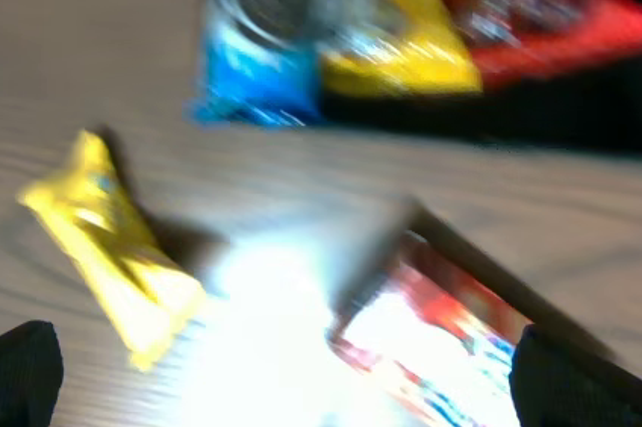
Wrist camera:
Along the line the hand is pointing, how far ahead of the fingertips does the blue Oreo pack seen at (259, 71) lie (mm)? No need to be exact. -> 114 mm
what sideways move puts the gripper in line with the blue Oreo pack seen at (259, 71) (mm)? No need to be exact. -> 8 mm to the left
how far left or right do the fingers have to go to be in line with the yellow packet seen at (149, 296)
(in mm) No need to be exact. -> 72 mm to the left
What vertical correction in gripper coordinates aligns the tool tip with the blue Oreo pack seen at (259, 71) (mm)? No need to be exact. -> 26 mm up
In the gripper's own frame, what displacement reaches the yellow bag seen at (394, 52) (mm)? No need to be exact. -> 49 mm to the right; 26 mm up; 146 mm forward
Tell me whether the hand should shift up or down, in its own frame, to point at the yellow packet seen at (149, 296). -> down
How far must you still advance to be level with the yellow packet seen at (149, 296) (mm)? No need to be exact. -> 141 mm
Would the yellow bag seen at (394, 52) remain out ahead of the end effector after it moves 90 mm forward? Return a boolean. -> true
